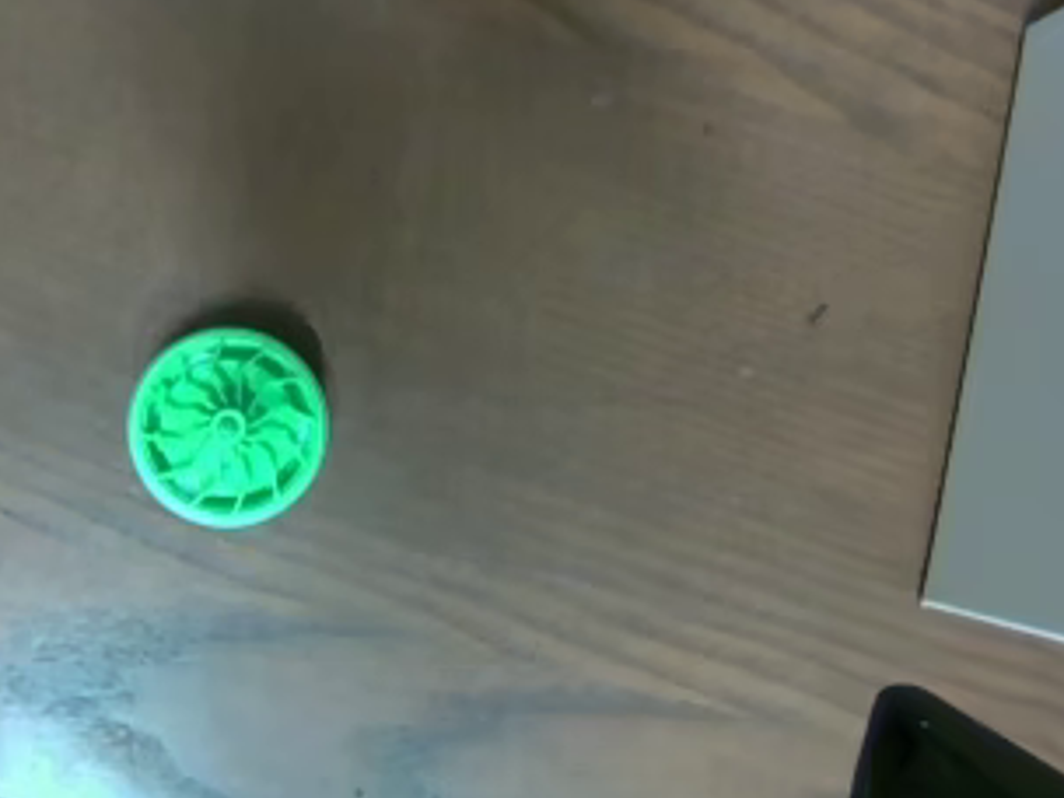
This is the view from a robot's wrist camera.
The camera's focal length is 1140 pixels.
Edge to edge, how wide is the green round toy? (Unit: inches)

2.1 inches

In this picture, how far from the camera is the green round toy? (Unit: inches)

11.7 inches

